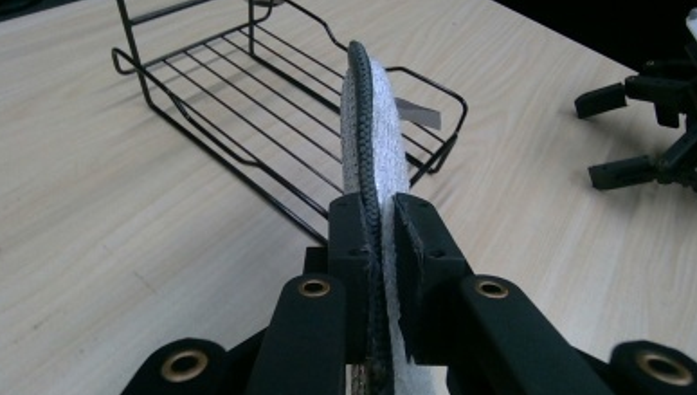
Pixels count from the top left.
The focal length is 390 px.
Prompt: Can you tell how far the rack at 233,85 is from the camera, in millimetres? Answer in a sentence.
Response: Relative to the camera, the rack at 233,85 sits at a depth of 320mm.

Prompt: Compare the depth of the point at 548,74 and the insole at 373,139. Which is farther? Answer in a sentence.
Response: Between the point at 548,74 and the insole at 373,139, the greater distance from the camera belongs to the point at 548,74.

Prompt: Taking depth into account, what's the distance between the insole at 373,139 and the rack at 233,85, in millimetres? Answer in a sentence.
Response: Taking depth into account, the insole at 373,139 and the rack at 233,85 are 228mm apart.

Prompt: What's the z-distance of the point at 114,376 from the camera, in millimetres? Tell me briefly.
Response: The camera is separated from the point at 114,376 by 180mm.

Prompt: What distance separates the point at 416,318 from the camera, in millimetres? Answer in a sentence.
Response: The distance from the camera to the point at 416,318 is 81mm.

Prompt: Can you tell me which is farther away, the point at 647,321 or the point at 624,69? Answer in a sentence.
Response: Of the pair the point at 647,321 and the point at 624,69, the one farther out is the point at 624,69.

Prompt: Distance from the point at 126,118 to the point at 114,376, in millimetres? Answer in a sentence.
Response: In the real scene, the point at 114,376 and the point at 126,118 are separated by 179mm, point to point.

